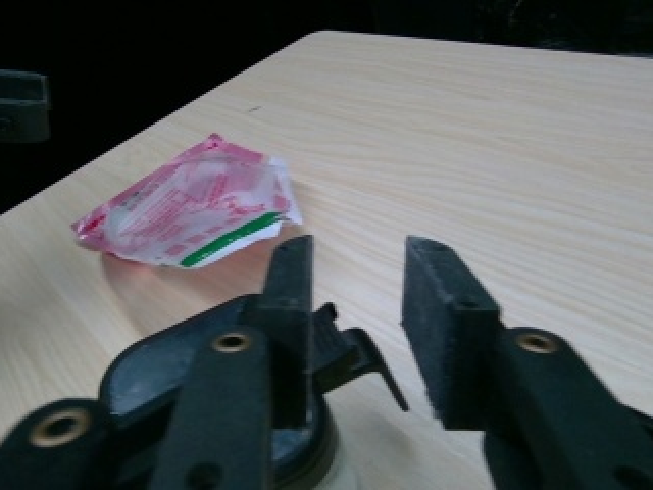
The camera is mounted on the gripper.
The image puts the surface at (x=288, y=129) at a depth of 18 inches.
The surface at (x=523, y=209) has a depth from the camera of 12 inches.
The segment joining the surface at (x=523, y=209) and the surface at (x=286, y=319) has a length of 11 inches.
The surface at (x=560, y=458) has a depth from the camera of 2 inches.
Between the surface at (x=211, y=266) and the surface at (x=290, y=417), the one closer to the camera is the surface at (x=290, y=417).
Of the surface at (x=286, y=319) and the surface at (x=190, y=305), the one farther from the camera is the surface at (x=190, y=305).
